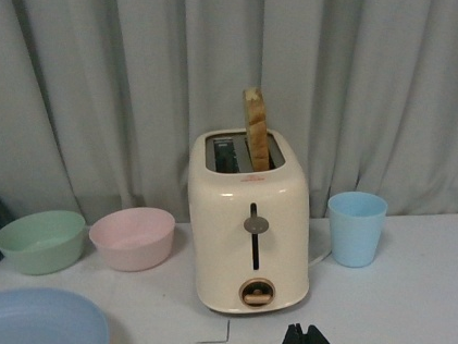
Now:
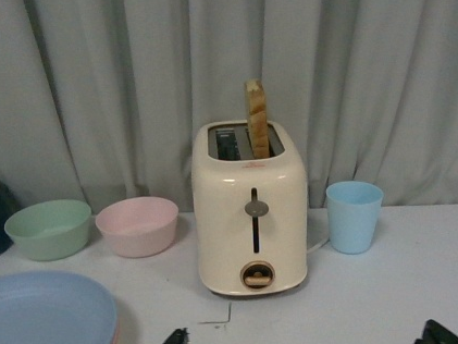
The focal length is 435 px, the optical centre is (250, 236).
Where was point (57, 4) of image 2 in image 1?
[48, 9]
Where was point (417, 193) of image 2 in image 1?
[421, 202]
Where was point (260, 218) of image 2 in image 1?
[260, 234]
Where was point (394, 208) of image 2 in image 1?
[398, 218]
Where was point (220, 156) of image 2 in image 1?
[218, 167]
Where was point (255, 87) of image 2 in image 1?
[254, 96]
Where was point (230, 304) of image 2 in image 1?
[228, 321]
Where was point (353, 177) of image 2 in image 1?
[355, 187]
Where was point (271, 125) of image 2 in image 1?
[271, 135]
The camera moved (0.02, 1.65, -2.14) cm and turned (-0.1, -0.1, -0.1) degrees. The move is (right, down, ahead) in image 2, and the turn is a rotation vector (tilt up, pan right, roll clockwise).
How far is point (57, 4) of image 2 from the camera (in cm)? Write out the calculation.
In image 1: (48, 9)
Lens distortion: small
Corrected for the turn = (48, 9) rotated by (0.1, 0.1, 0.1) degrees = (49, 8)
Shift in x = 49 - 57 = -8 px, too small to triangulate
Depth ≈ 55.5 cm
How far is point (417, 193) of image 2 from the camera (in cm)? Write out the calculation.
In image 1: (421, 202)
Lens distortion: small
Corrected for the turn = (421, 202) rotated by (0.1, 0.1, 0.1) degrees = (422, 202)
Shift in y = 202 - 193 = 9 px, too small to triangulate
Depth ≈ 72.3 cm
